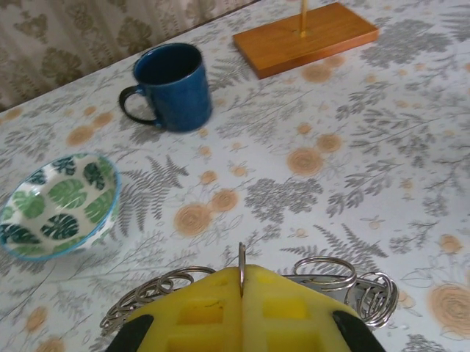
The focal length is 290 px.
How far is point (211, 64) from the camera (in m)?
0.48
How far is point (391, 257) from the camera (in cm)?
26.4
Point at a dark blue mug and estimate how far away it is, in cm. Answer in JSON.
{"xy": [178, 93], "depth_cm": 33.5}
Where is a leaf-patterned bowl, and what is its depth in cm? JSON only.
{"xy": [62, 209], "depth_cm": 33.0}
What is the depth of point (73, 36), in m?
0.48
